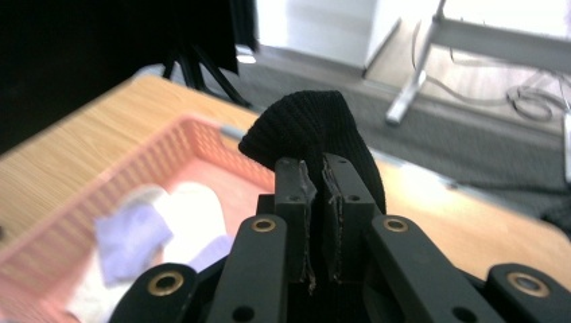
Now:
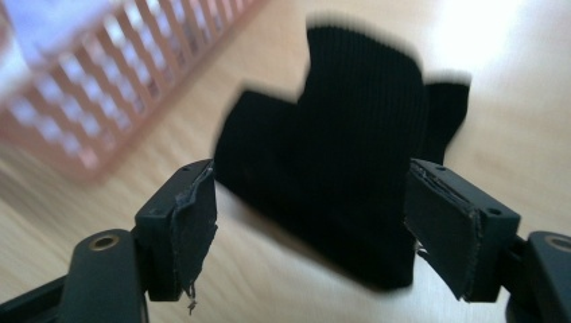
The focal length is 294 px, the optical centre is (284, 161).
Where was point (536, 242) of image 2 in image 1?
on the gripper
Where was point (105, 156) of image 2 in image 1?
out of view
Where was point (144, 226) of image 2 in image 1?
on the gripper
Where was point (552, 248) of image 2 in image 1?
on the gripper
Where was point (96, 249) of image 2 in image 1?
on the gripper
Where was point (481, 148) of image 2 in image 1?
out of view
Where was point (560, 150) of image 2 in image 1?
out of view
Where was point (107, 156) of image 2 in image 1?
out of view
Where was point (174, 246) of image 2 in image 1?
on the gripper
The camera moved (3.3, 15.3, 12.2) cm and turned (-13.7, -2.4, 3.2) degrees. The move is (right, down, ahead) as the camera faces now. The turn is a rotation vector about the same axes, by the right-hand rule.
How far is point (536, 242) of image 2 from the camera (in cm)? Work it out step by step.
In image 1: it moves with the camera, so can't triangulate
Depth ≈ 6.0 cm
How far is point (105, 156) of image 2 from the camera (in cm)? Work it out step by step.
In image 1: out of view, so can't triangulate
Depth ≈ 18.8 cm
